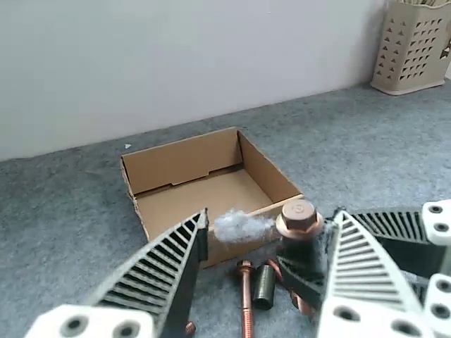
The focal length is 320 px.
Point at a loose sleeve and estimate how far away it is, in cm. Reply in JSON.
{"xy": [264, 285], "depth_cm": 27.7}
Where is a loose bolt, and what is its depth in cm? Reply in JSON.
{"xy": [245, 295], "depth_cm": 27.7}
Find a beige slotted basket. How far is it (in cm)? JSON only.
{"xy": [415, 46], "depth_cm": 56.1}
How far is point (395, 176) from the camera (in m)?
0.416
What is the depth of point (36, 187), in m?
0.412
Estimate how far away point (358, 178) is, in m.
0.414
